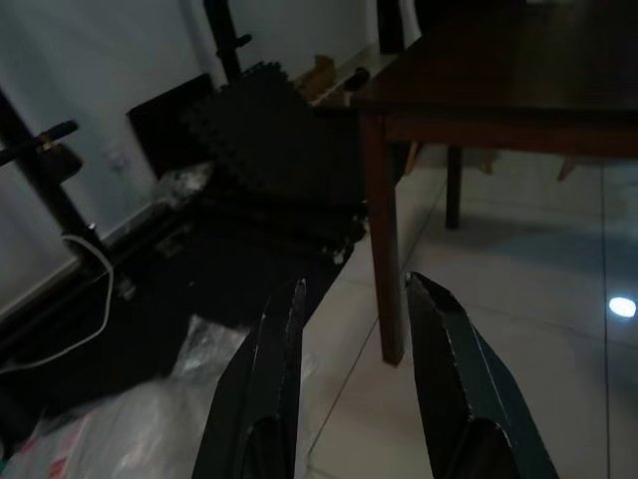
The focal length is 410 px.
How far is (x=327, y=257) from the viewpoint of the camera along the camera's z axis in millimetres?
1346

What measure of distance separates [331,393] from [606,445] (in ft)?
1.907

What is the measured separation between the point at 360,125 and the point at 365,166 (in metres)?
0.076

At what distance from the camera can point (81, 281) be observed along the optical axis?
130.0 centimetres

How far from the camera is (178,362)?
39.78 inches

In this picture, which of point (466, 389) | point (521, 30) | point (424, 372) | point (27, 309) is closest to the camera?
point (466, 389)

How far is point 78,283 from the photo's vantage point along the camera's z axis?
1.298 m

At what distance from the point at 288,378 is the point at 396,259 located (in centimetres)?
80.5

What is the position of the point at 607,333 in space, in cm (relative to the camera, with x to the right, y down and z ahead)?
(70.3, 23.6, 105.7)

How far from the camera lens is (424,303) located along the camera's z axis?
10.2 cm

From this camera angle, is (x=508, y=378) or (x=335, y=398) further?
(x=335, y=398)

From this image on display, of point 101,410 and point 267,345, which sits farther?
point 101,410

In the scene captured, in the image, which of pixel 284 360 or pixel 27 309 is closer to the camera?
pixel 284 360

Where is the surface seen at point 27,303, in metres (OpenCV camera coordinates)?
(-0.894, 0.191, 1.241)

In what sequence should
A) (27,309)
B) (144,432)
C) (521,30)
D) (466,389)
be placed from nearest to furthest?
(466,389) → (144,432) → (521,30) → (27,309)

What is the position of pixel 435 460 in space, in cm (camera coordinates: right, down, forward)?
(2.5, 5.2, 9.9)

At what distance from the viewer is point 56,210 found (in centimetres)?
115.0

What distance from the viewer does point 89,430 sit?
697 mm

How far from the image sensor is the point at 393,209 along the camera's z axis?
79.4 cm

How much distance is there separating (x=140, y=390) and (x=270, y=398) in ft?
2.409

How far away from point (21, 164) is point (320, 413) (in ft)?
3.187

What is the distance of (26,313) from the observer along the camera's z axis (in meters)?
1.213
